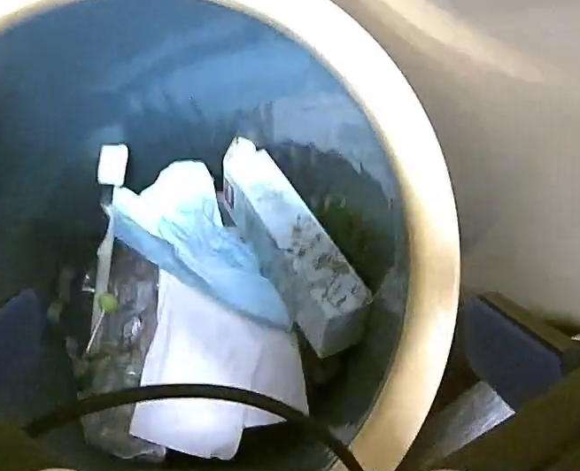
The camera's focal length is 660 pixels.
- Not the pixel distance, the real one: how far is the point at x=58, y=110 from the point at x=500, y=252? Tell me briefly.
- approx 27.4 cm
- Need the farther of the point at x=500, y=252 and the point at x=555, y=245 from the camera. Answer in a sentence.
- The point at x=500, y=252 is deeper.
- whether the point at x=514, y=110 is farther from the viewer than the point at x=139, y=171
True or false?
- False.
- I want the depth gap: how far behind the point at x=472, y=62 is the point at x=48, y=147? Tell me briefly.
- Looks like 10.9 cm.
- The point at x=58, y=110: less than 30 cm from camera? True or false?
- False.
